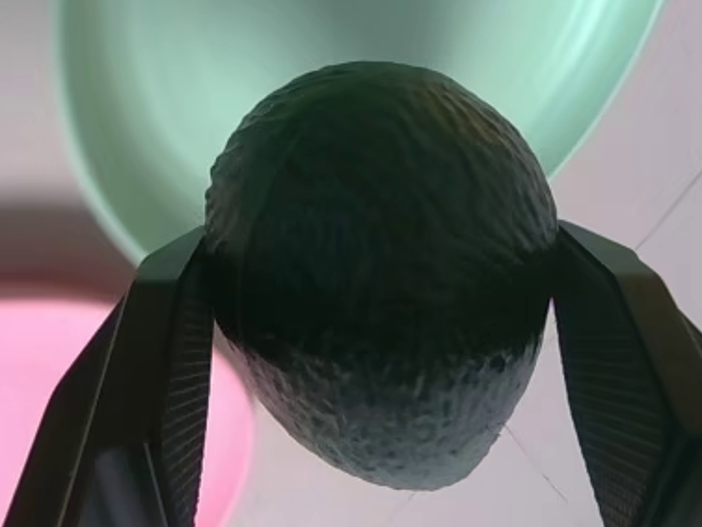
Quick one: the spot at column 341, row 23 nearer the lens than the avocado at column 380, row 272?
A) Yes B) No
B
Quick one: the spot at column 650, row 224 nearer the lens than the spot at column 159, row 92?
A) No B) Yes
A
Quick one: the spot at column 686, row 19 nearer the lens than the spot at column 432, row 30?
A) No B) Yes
A
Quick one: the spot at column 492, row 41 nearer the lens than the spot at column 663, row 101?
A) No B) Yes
B
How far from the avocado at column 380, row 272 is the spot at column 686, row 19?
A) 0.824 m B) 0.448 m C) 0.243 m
C
